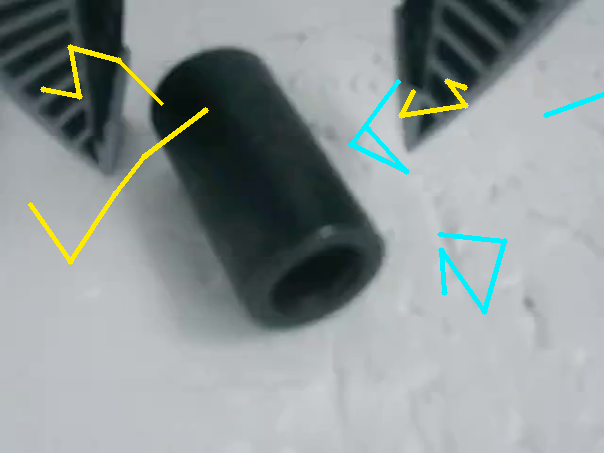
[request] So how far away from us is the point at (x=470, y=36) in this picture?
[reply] Around 68 millimetres
